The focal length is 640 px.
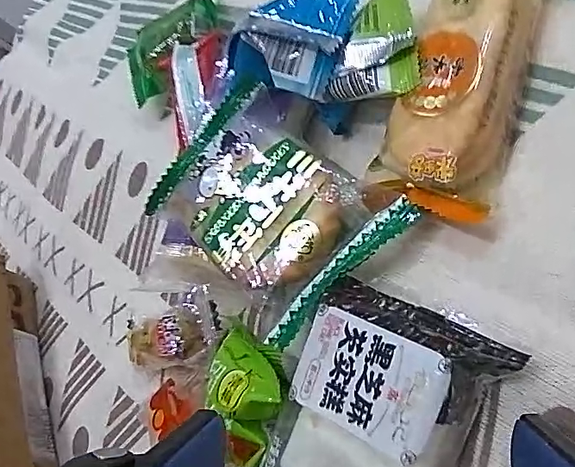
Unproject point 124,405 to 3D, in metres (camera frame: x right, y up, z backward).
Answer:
(-0.072, -0.073, -0.268)

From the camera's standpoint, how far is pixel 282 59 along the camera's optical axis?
21.6 cm

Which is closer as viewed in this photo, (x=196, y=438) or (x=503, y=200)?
(x=196, y=438)

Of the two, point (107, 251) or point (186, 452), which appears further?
point (107, 251)

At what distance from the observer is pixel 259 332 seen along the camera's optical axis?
210mm

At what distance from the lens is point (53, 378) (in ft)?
1.019

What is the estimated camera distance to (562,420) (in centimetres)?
15.1

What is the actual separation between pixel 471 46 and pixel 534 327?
3.44 inches

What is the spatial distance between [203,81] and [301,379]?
0.154m

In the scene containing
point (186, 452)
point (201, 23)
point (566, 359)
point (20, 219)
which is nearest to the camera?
point (186, 452)

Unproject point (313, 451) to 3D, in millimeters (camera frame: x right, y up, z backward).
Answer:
(6, -61, -174)

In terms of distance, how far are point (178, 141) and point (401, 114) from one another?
117 millimetres

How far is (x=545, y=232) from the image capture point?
0.176 meters

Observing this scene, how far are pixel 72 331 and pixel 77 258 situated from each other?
38 millimetres

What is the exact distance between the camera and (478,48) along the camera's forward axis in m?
0.185

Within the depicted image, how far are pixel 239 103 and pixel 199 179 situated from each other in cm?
3.0

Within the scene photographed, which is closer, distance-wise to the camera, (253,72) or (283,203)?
(283,203)

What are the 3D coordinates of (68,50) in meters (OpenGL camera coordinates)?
(-0.152, 0.125, -0.413)

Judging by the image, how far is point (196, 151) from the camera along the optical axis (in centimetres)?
22.2

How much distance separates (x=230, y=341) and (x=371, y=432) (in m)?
0.062

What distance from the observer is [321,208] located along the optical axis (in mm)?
195

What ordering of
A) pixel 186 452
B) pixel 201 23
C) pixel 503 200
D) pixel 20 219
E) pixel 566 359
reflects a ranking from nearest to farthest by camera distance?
pixel 186 452, pixel 566 359, pixel 503 200, pixel 201 23, pixel 20 219

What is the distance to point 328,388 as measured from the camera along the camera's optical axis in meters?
0.170
